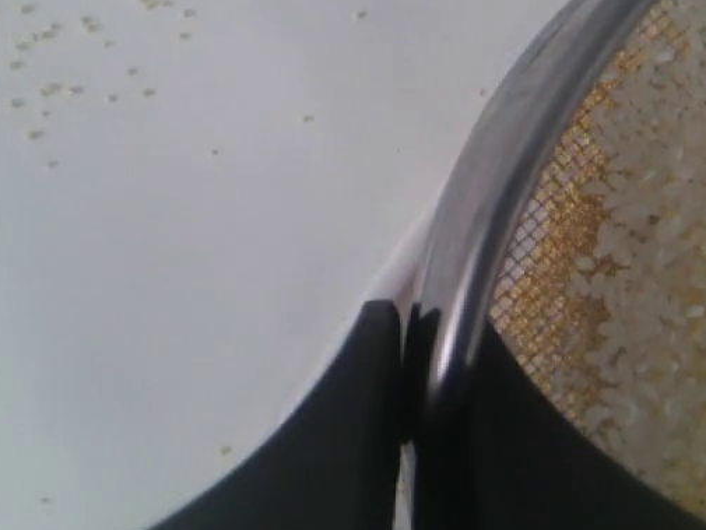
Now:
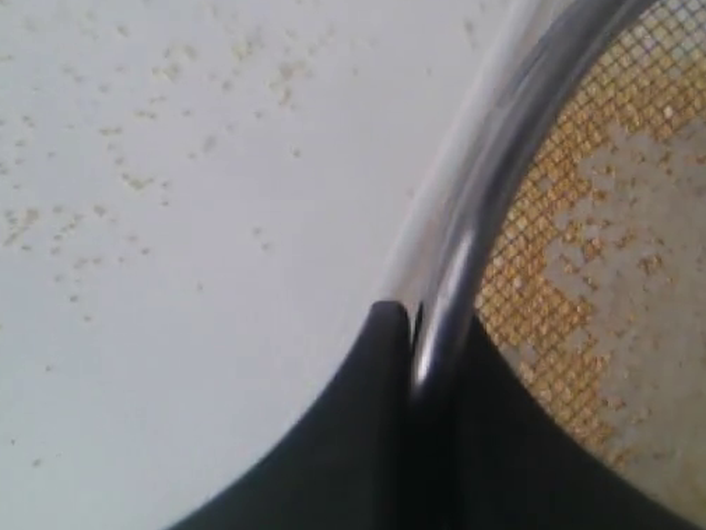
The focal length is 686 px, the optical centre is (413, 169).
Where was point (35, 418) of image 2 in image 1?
out of view
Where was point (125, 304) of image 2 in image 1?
[108, 156]
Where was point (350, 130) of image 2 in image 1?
[427, 5]
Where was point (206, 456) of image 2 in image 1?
[187, 365]
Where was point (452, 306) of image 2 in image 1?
moved
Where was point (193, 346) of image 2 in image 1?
[192, 226]
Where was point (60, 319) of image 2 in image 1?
[12, 158]
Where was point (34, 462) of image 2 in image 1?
out of view
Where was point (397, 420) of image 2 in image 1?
on the gripper
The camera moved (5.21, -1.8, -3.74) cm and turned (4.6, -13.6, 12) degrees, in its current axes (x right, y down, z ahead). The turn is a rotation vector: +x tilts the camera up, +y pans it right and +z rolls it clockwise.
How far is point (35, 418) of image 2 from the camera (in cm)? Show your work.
In image 1: out of view, so can't triangulate
Depth ≈ 18.0 cm
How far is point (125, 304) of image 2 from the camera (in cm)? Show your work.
In image 1: (108, 156)
Lens distortion: small
Without the rotation = (108, 156) rotated by (-4.6, 13.6, -12) degrees = (295, 253)
Parallax in x = 295 − 125 = 170 px
Pixels from centre = 295 − 413 = -118 px
Depth = (focal length × move right − pixels from centre × move ahead) / parallax = (686 × 5.21 − (-118) × (-3.74)) / 170 = (3574.06 − 441.32) / 170 = 3132.74 / 170 = 18.4 cm
